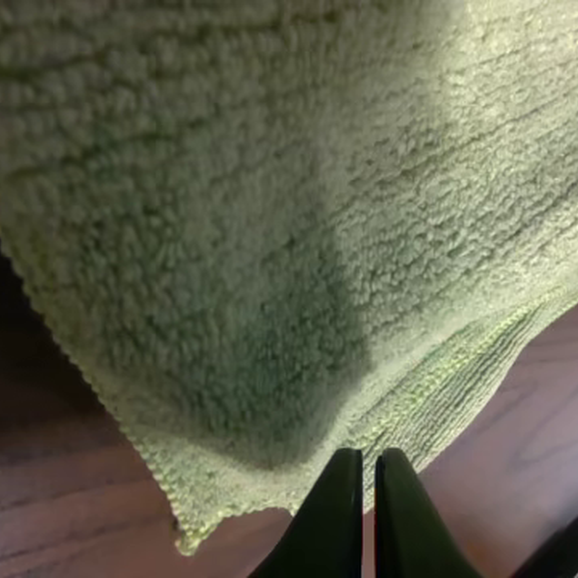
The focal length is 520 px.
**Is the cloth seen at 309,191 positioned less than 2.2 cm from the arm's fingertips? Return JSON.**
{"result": false}

